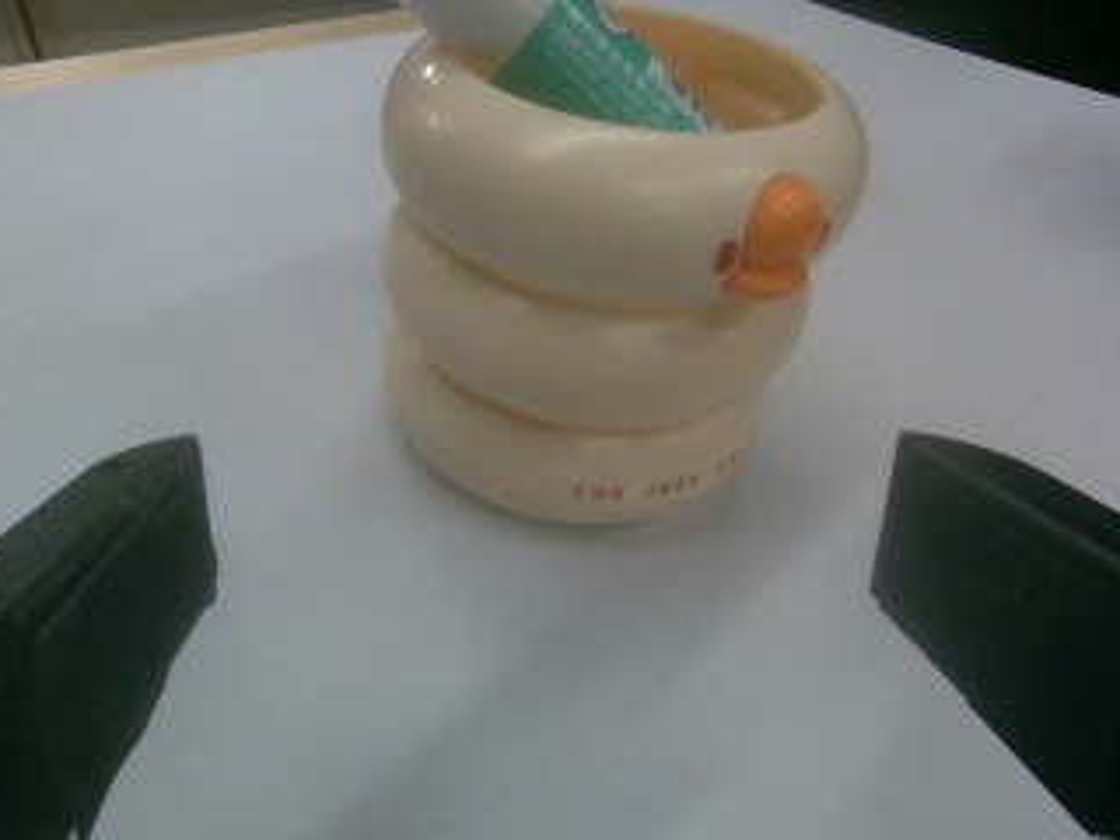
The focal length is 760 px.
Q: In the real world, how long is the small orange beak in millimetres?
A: 20 mm.
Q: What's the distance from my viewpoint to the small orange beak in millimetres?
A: 128 mm.
